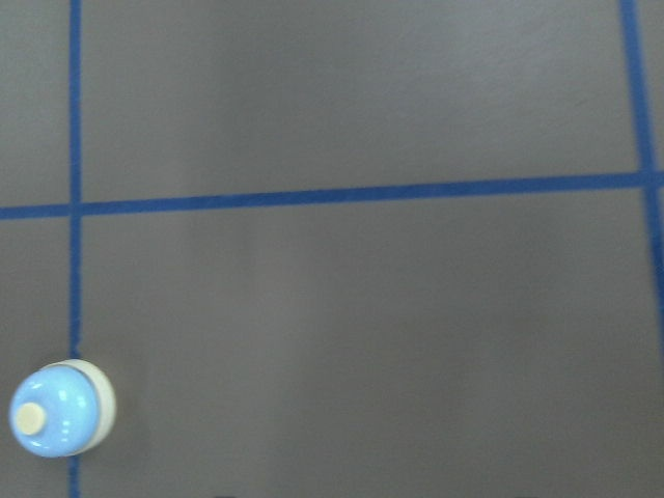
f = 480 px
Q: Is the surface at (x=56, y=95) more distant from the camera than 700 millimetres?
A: No.
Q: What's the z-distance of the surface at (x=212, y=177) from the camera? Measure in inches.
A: I'd estimate 13.4 inches.
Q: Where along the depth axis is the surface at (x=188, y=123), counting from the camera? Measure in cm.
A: The depth is 34.6 centimetres.
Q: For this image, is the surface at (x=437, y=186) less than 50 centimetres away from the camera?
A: Yes.
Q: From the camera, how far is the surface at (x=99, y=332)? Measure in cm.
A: I'd say 34.5 centimetres.
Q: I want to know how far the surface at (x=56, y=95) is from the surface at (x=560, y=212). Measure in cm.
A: Roughly 37.5 centimetres.
